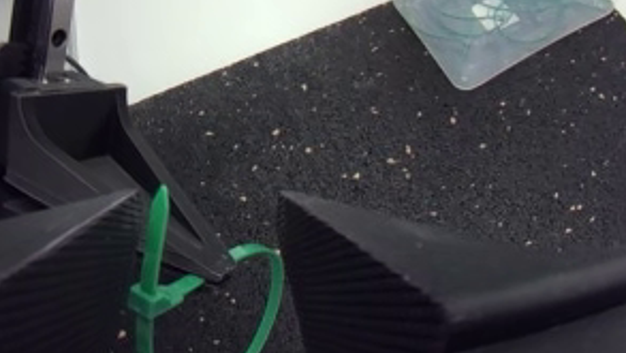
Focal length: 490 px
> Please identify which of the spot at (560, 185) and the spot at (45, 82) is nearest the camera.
The spot at (45, 82).
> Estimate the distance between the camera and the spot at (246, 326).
37.1 centimetres.
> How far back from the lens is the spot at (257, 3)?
52.6 centimetres.
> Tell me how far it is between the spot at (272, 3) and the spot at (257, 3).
1.8 centimetres.
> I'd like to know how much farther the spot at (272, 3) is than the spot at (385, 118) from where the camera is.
8.9 centimetres.
